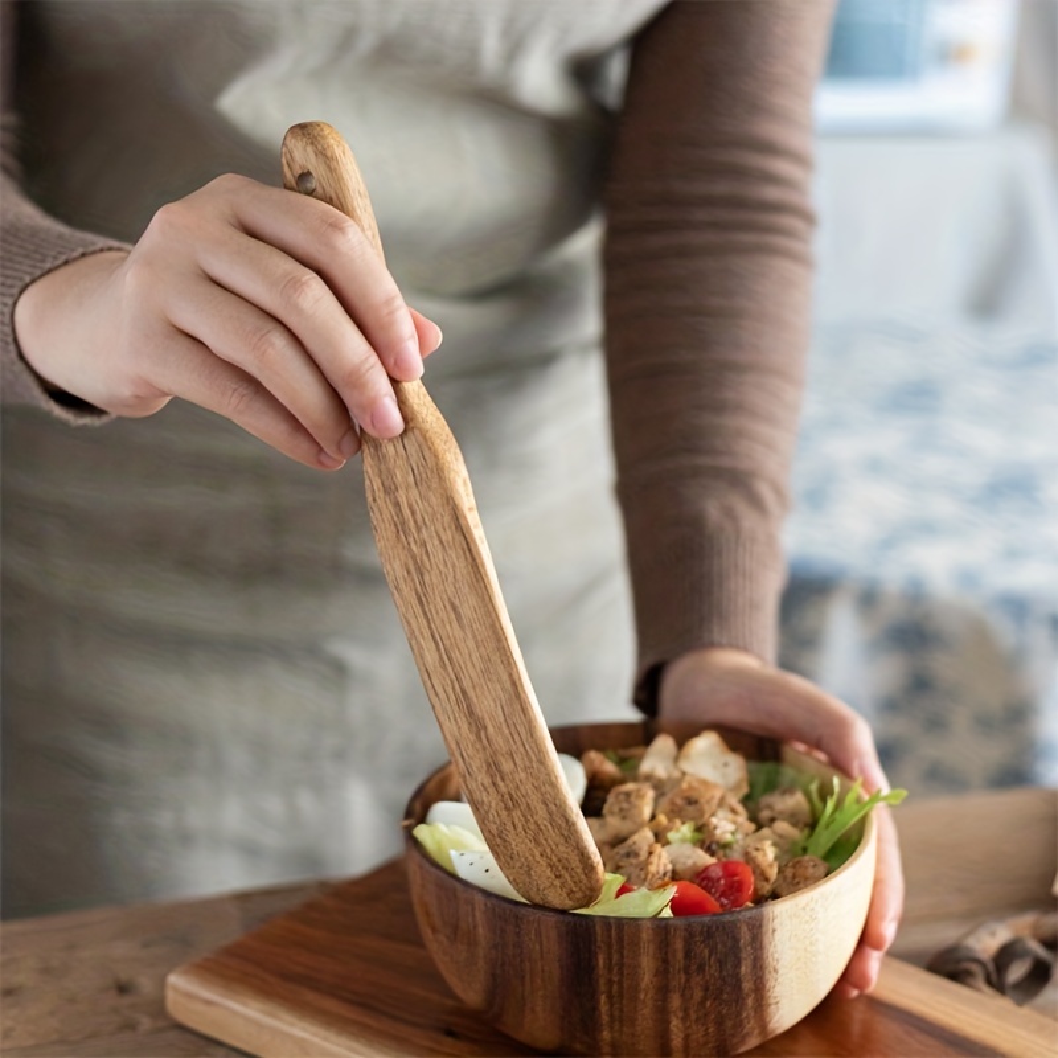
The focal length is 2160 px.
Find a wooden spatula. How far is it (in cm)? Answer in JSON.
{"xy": [458, 609], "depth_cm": 72.7}
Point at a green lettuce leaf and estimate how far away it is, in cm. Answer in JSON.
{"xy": [841, 820], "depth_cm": 80.8}
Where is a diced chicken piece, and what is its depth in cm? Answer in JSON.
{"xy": [714, 762], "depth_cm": 84.8}
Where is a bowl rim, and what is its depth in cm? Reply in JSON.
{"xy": [619, 919], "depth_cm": 72.9}
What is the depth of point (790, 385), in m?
1.067
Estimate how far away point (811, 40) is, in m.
1.083
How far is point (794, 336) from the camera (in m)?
1.077
